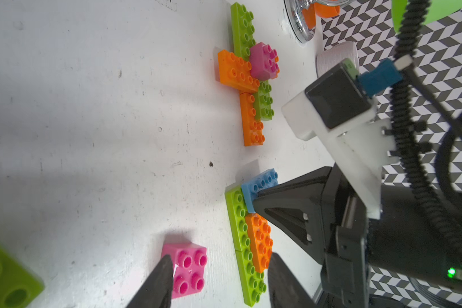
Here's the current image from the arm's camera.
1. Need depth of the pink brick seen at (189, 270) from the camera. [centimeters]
15.0 cm
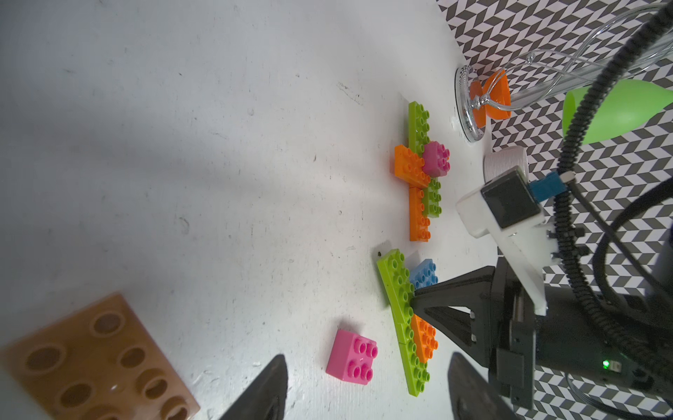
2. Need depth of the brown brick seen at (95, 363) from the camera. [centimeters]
8.8 cm
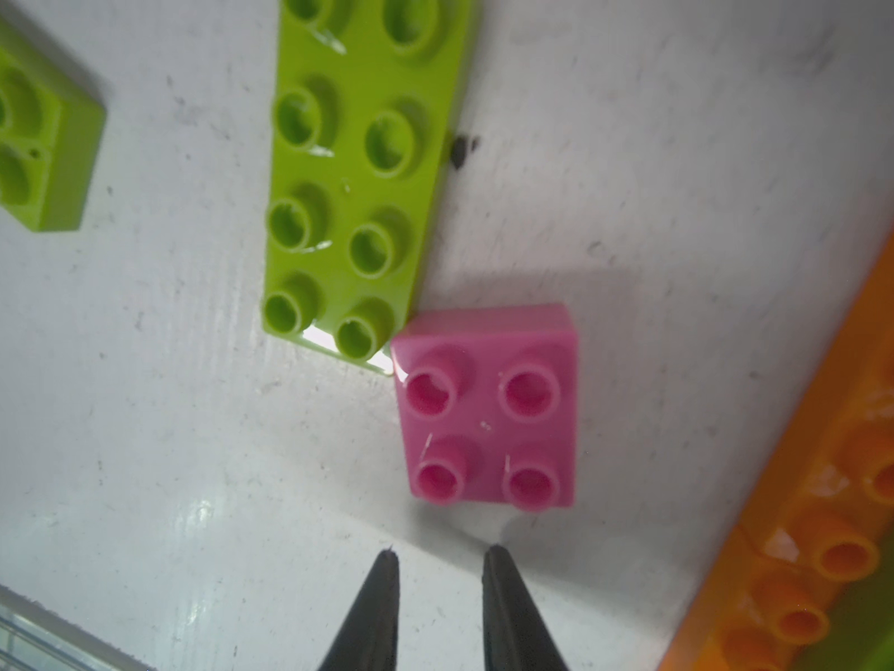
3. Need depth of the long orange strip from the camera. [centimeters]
6.5 cm
